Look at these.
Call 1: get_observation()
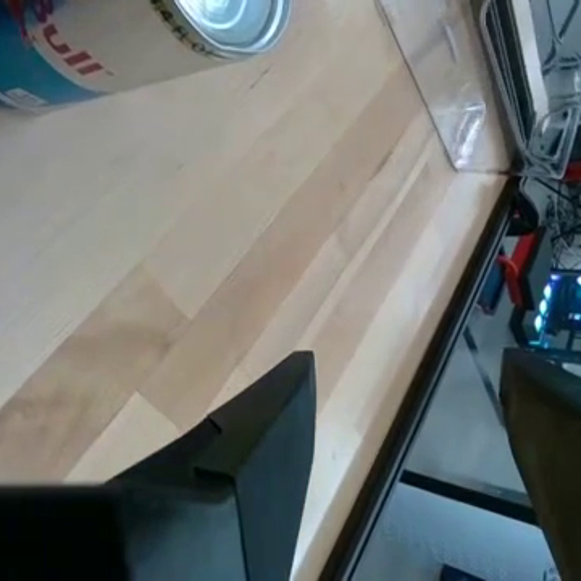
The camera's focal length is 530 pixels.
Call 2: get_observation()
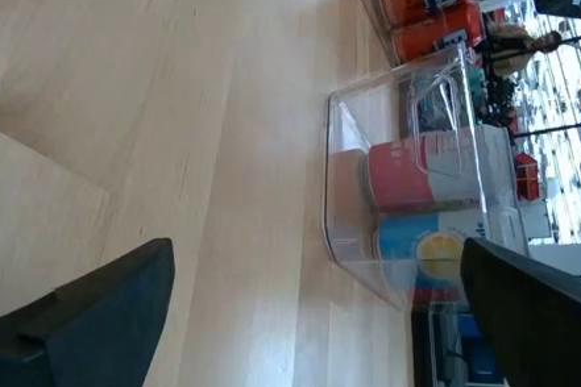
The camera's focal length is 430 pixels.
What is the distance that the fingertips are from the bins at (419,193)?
284 mm.
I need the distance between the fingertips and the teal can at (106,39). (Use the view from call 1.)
136 mm.
